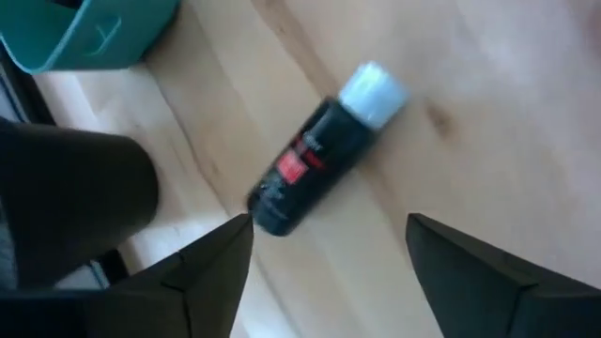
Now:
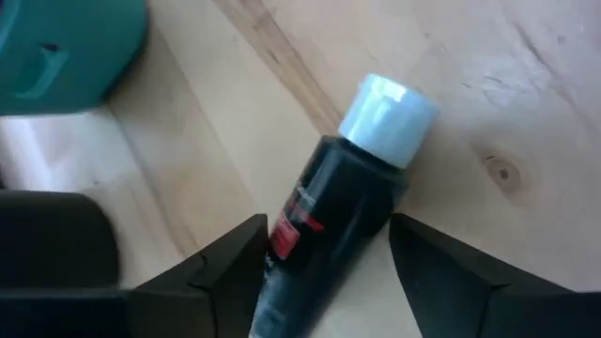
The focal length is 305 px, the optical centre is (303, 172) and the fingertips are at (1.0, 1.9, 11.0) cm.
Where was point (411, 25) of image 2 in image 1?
[387, 15]
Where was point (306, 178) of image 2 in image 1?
[309, 126]
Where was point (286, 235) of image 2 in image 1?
[296, 167]
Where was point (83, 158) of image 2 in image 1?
[124, 105]
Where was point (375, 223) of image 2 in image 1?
[353, 161]
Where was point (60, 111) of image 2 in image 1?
[112, 67]
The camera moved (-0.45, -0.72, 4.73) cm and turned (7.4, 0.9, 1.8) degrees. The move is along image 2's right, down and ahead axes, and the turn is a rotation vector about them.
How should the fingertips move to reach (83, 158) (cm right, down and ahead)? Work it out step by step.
Same point in image 1: (124, 105)
Lens distortion: small
Without the rotation = (124, 105) rotated by (-7.4, -0.9, -1.8) degrees = (120, 151)
Disparity in x = 120 - 83 = 37 px
Pixels from centre = 120 - 303 = -183 px
Depth = (focal length * move right - pixels from centre * move ahead) / disparity = (305 * (-0.45) - (-183) * 4.73) / 37 = (-137.25 - (-865.59)) / 37 = 728.34 / 37 = 19.7 cm
Right of the camera ~ -14.4 cm
Down from the camera ~ -0.9 cm
From the fingertips = (right, down, depth) - fingertips = (-14.4, -0.9, 19.7) - (1.0, 1.9, 11.0) = (-15.4, -2.8, 8.7) cm
Between the fingers? no
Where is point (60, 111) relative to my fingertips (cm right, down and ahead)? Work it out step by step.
Same point in image 1: (112, 67)
Lens distortion: small
Without the rotation = (112, 67) rotated by (-7.4, -0.9, -1.8) degrees = (109, 114)
Disparity in x = 109 - 60 = 49 px
Pixels from centre = 109 - 303 = -194 px
Depth = (focal length * move right - pixels from centre * move ahead) / disparity = (305 * (-0.45) - (-194) * 4.73) / 49 = (-137.25 - (-917.62)) / 49 = 780.37 / 49 = 15.9 cm
Right of the camera = (x - centre x) * depth / focal length = (60 - 303) * 15.9 / 305 = -12.7 cm
Down from the camera = (y - centre y) * depth / focal length = (111 - 172) * 15.9 / 305 = -3.2 cm
From the fingertips = (right, down, depth) - fingertips = (-12.7, -3.2, 15.9) - (1.0, 1.9, 11.0) = (-13.7, -5.1, 4.9) cm
Between the fingers? no
